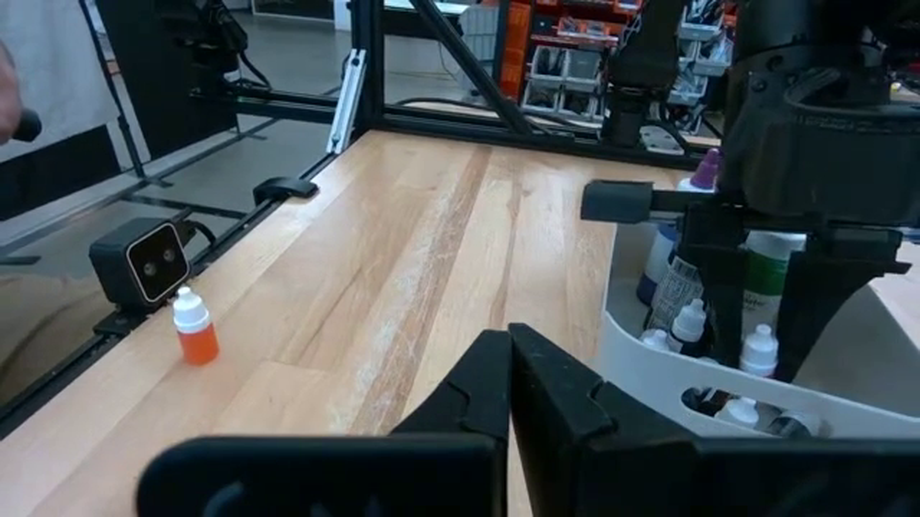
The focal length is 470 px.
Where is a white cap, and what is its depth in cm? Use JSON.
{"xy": [190, 310], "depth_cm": 25.8}
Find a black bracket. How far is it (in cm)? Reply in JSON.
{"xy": [276, 188], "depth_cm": 47.5}
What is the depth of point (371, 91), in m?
0.647
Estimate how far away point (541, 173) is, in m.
0.584
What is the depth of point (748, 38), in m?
0.213
